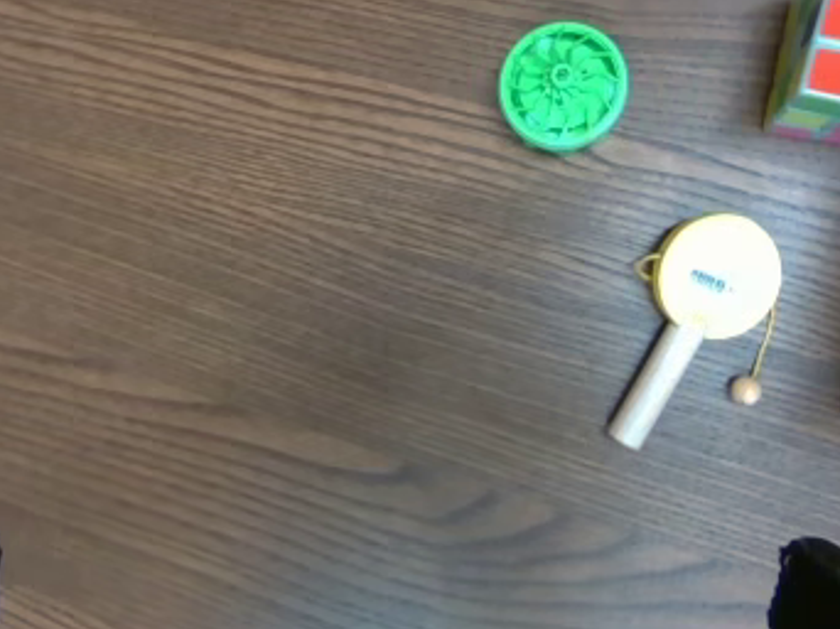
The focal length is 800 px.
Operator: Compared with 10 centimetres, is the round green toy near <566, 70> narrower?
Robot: Yes.
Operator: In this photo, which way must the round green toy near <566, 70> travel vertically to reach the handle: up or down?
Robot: Down.
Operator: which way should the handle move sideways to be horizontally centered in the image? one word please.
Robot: Left.
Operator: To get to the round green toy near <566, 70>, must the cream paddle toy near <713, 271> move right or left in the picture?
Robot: Left.
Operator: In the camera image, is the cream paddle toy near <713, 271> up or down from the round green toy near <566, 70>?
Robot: Down.
